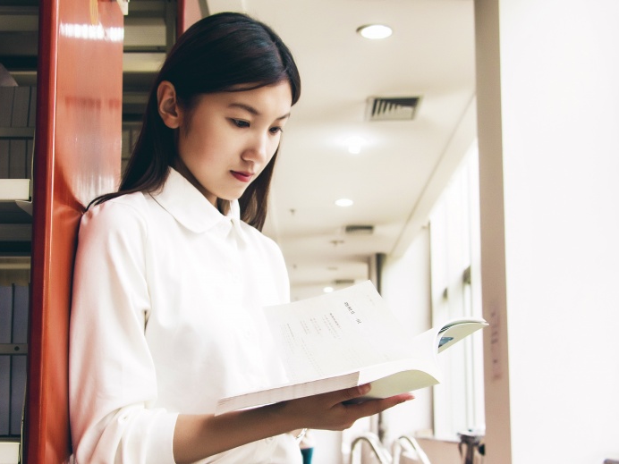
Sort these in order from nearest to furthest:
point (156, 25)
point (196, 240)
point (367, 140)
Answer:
1. point (196, 240)
2. point (156, 25)
3. point (367, 140)

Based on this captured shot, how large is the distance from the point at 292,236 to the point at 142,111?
630 cm

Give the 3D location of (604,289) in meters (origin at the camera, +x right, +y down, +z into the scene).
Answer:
(1.05, 0.20, 2.72)

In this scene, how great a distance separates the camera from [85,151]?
1077mm

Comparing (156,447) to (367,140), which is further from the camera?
(367,140)

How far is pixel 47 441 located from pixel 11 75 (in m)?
0.64

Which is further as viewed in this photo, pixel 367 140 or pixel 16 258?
pixel 367 140

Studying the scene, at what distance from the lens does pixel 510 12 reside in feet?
9.45

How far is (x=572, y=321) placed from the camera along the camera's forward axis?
2722 mm

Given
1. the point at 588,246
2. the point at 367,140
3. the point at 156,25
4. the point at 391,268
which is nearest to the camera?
the point at 156,25

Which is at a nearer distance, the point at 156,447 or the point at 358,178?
the point at 156,447

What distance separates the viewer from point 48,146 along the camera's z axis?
0.90 meters

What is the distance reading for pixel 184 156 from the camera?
3.74ft

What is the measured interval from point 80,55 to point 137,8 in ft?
3.56

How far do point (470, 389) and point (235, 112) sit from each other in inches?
270

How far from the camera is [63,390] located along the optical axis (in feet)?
3.02

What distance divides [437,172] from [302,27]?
2689 mm

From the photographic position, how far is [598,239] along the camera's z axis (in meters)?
2.75

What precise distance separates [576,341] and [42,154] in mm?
2260

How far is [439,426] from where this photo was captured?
28.3 ft

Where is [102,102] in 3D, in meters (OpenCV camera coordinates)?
(-0.32, -0.20, 1.20)

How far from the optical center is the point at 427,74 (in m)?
4.14

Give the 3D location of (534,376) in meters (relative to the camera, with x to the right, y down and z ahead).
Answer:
(0.80, 0.51, 2.71)
